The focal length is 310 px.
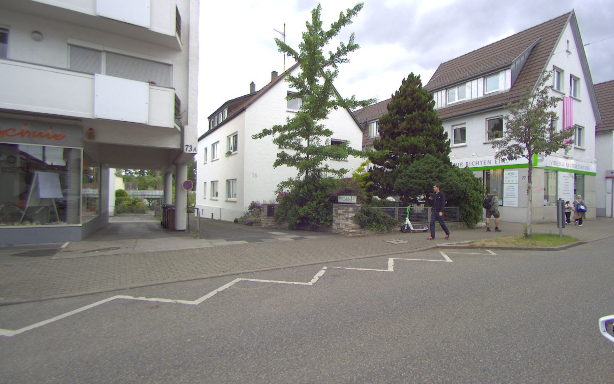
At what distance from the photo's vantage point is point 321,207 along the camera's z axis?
12612 millimetres

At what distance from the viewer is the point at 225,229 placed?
1283 centimetres

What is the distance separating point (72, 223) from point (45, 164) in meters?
6.32

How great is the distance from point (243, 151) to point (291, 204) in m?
7.30

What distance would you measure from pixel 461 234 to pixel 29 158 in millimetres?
17654

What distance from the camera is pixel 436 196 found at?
35.9ft

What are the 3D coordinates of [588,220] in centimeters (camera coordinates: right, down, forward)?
(1676, 149, 1886)

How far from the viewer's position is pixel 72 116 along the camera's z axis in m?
9.15

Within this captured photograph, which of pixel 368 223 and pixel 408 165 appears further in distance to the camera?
pixel 408 165

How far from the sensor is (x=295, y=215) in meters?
13.3

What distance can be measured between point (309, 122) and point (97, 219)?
10719mm

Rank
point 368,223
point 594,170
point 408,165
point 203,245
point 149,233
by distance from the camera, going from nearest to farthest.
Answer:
1. point 203,245
2. point 149,233
3. point 368,223
4. point 408,165
5. point 594,170

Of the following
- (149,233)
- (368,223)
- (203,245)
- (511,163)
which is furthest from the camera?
(511,163)

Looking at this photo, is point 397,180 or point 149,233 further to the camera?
point 397,180

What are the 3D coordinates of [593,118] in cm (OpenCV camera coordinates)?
(2063, -526, 2287)

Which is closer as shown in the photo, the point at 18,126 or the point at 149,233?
the point at 18,126

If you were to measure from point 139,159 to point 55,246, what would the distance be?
766cm

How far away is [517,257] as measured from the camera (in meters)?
7.89

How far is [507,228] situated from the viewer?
13768mm

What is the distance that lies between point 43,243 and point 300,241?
6907 mm

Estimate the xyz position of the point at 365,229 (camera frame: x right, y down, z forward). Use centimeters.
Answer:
(205, 126, 1164)

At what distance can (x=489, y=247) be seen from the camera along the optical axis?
9.44 metres

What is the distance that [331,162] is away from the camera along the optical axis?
902 inches
